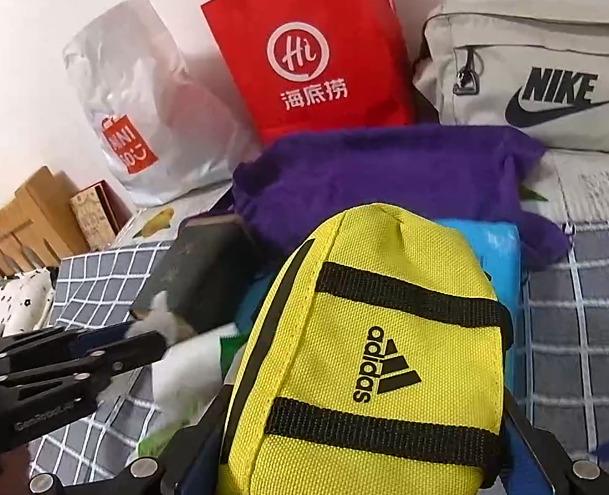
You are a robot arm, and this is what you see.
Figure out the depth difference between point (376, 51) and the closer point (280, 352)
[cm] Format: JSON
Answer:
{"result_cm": 32.9}
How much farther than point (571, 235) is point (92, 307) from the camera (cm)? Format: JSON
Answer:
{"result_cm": 21.3}
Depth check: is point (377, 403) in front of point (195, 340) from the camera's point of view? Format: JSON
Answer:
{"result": true}
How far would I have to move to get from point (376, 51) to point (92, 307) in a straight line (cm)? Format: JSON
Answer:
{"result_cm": 50.3}
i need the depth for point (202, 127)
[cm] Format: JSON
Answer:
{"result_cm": 54.0}
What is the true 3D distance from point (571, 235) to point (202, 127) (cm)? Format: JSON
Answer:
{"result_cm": 49.5}
